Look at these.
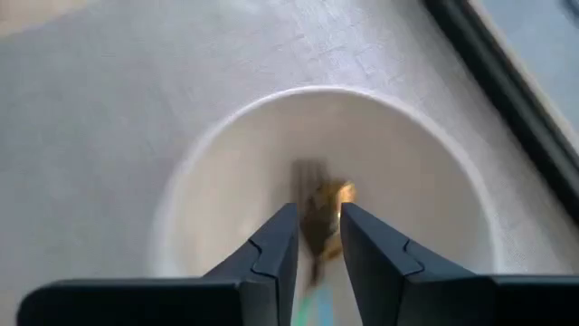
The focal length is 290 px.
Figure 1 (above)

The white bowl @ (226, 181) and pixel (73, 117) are 14.5 centimetres apart.
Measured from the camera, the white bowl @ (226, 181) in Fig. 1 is 14.8 centimetres away.
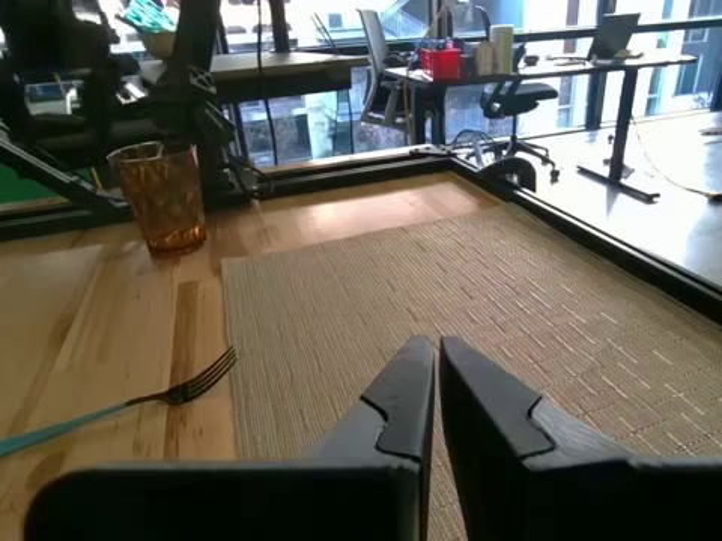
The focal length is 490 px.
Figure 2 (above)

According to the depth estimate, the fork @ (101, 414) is 33.2 centimetres from the camera.
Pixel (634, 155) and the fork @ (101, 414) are 376.2 centimetres apart.
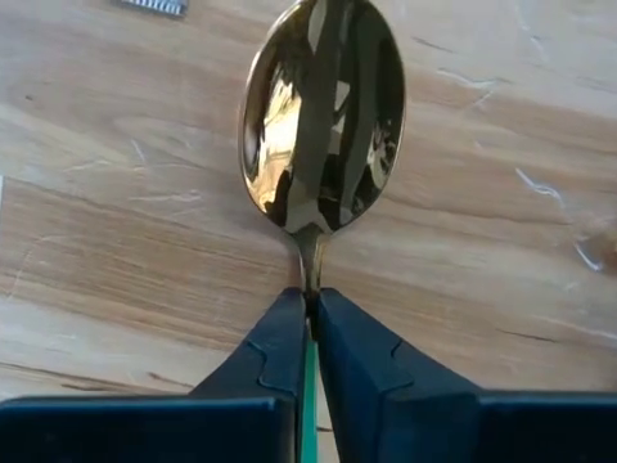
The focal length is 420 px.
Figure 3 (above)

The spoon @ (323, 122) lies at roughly 9.3 centimetres from the camera.
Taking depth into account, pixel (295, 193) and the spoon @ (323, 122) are 1.7 centimetres apart.
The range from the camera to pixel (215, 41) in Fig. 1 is 22.5 centimetres.
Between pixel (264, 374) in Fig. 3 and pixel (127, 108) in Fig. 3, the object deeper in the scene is pixel (127, 108) in Fig. 3.
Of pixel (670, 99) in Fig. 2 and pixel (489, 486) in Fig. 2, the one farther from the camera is pixel (670, 99) in Fig. 2.
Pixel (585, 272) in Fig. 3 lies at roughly 11.4 centimetres from the camera.
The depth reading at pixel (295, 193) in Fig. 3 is 9.6 centimetres.
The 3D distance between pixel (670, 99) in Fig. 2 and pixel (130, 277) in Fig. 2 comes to 466.8 centimetres.
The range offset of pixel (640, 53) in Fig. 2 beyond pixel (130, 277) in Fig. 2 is 214.5 centimetres.
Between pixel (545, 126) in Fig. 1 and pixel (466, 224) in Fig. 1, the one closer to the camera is pixel (466, 224) in Fig. 1.
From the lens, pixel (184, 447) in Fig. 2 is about 30.1 centimetres away.
